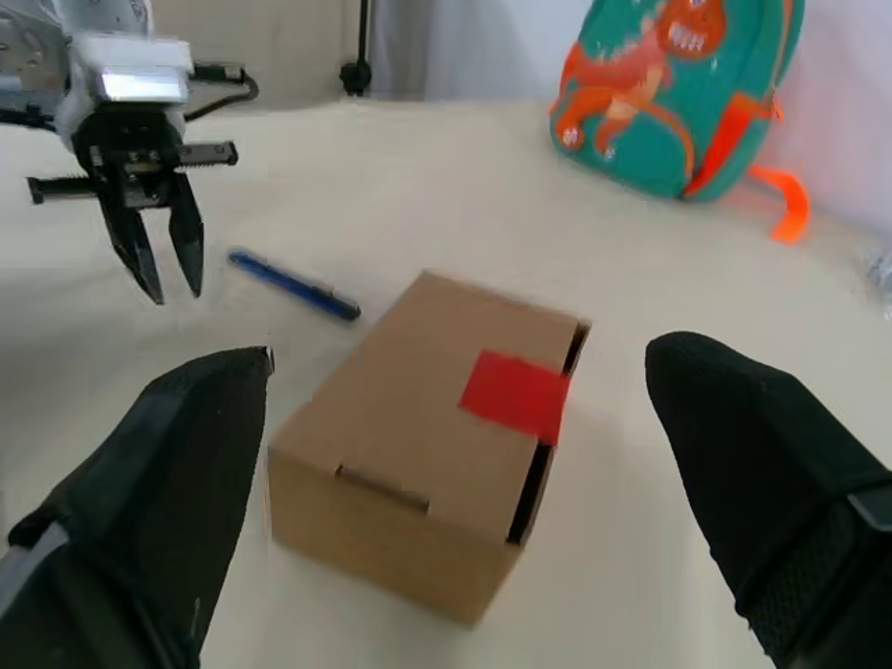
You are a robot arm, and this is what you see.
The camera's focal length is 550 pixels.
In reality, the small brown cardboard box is 9.4 cm wide.
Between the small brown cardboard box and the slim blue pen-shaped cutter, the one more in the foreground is the small brown cardboard box.
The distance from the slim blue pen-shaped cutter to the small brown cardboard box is 22.6 cm.
